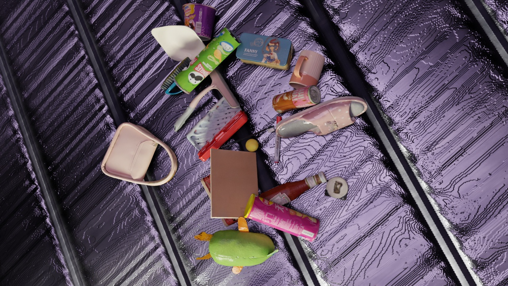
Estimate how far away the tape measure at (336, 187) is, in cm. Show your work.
Opposite edges: (326, 185), (348, 190)
True span across the line of sight ≈ 6.6 cm
Span in pixels = √((348 − 326)² + (190 − 185)²) = 23 px
Focal length ≈ 360 px
Depth = focal length × true span / span in pixels = 360 × 6.6 / 23 = 103.3 cm
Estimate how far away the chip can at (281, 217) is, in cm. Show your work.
Opposite edges: (246, 204), (318, 231)
True span across the line of sight ≈ 22.0 cm
Span in pixels = √((318 − 246)² + (231 − 204)²) = 77 px
Depth = focal length × true span / span in pixels = 360 × 22.0 / 77 = 102.9 cm
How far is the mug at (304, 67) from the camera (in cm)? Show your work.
Opposite edges: (310, 50), (296, 89)
True span across the line of sight ≈ 12.2 cm
Span in pixels = √((310 − 296)² + (89 − 50)²) = 41 px
Depth = focal length × true span / span in pixels = 360 × 12.2 / 41 = 107.1 cm
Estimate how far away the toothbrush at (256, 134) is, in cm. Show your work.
Opposite edges: (220, 146), (275, 128)
True span across the line of sight ≈ 17.8 cm
Span in pixels = √((275 − 220)² + (146 − 128)²) = 58 px
Depth = focal length × true span / span in pixels = 360 × 17.8 / 58 = 110.5 cm
